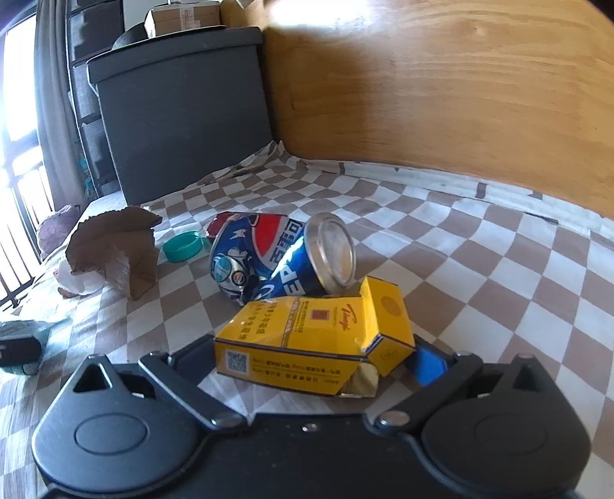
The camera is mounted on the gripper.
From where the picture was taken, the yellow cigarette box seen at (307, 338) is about 117 mm away.
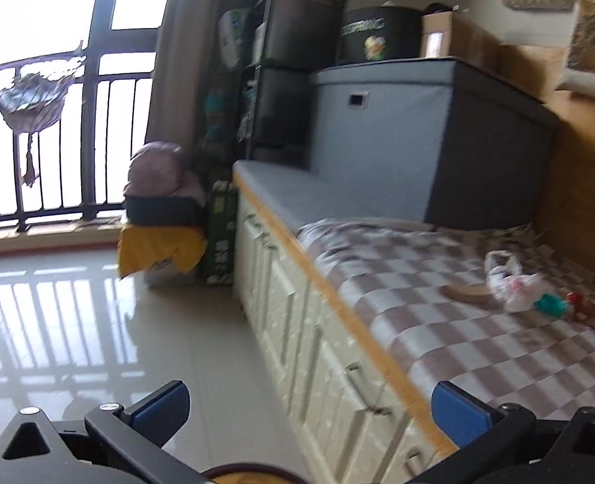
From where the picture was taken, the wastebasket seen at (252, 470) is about 471 mm away.
